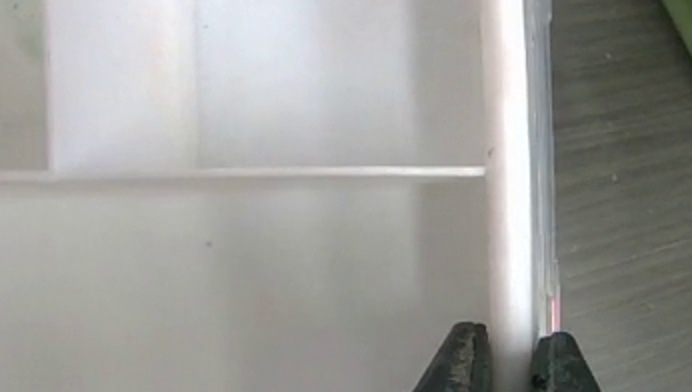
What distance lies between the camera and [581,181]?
428 millimetres

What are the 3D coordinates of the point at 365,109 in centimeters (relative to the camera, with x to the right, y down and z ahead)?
(0.6, -2.4, 24.2)

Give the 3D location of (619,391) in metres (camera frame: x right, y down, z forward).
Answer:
(0.141, 0.101, 0.427)

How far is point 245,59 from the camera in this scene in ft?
0.834

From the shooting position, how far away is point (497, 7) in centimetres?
13.4

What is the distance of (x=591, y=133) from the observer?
42.9 centimetres

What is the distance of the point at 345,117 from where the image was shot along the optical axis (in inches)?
9.57

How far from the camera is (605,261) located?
0.428m

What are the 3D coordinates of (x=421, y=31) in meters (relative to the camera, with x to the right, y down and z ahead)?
(0.021, -0.045, 0.239)

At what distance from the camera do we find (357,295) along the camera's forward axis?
0.196m

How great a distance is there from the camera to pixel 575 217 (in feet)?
1.398

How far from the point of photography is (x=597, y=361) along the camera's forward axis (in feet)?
1.396
